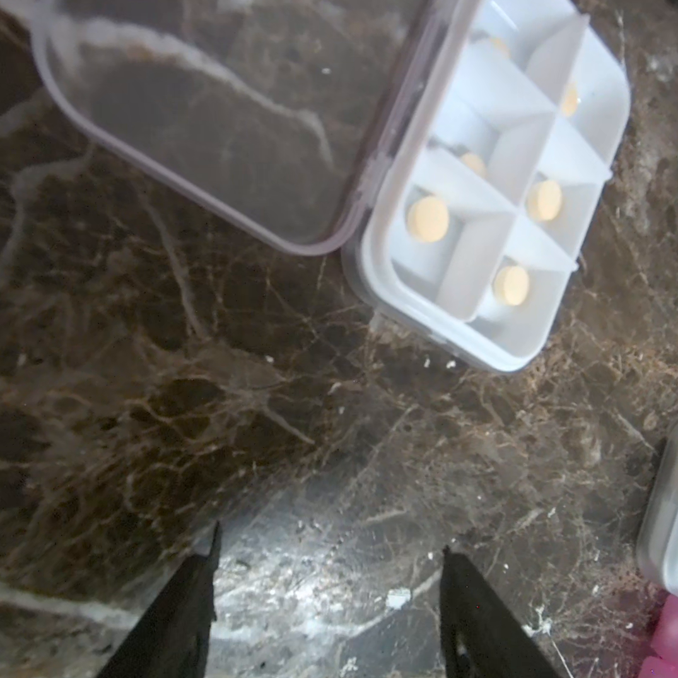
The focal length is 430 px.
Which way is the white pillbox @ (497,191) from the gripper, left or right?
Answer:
Right.
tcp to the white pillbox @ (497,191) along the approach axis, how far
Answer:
1.9 inches.
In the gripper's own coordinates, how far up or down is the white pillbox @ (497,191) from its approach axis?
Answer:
Up: 2.8 inches.
